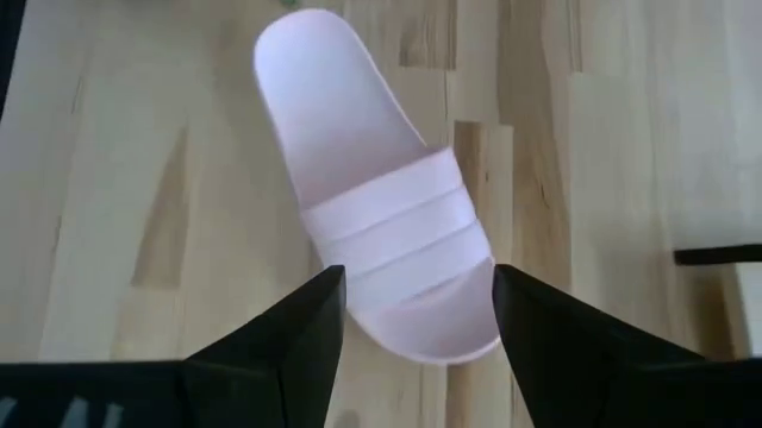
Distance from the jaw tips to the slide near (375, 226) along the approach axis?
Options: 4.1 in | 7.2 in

4.1 in

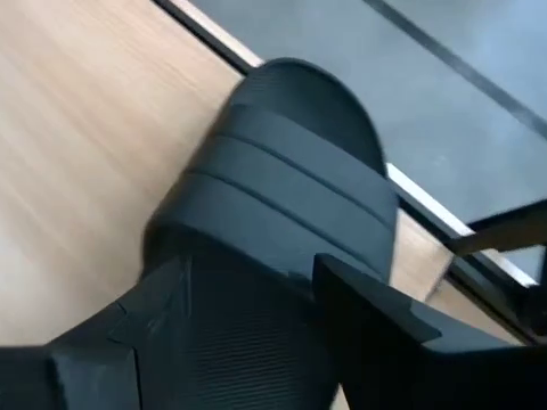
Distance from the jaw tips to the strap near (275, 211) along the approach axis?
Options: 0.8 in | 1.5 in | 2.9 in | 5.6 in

1.5 in

